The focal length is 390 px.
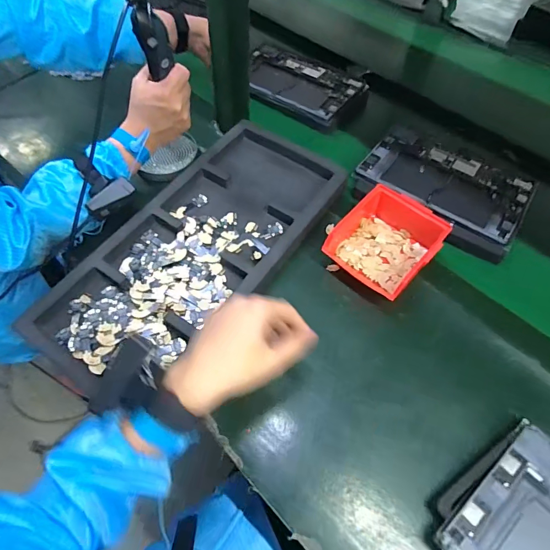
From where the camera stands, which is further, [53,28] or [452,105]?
[452,105]

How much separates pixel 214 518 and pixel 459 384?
1.239 ft

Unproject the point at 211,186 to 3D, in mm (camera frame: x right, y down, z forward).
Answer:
(-104, -144, 621)

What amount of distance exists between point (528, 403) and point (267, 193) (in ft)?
1.469

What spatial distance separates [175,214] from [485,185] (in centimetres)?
50.1

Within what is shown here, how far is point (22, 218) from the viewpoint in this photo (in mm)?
499

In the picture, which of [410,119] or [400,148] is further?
[410,119]

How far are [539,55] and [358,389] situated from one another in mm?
1003

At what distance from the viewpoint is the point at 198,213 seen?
0.598 metres

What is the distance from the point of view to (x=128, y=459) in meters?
0.320

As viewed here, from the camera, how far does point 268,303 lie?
0.383 meters

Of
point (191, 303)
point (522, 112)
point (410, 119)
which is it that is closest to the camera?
point (191, 303)

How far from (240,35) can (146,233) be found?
31.9 centimetres

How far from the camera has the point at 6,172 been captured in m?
0.646

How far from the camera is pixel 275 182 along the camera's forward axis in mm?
625

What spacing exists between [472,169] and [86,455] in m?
0.683

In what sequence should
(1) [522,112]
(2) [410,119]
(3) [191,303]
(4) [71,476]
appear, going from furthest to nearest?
(1) [522,112], (2) [410,119], (3) [191,303], (4) [71,476]

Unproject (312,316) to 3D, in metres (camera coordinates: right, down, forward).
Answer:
(0.051, 0.057, 0.524)

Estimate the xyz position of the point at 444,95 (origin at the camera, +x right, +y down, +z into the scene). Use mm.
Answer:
(491, -521, 1124)

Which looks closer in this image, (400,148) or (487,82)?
(400,148)

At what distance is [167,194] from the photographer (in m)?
0.598

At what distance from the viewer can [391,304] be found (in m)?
0.544

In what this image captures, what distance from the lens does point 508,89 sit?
1.044 meters
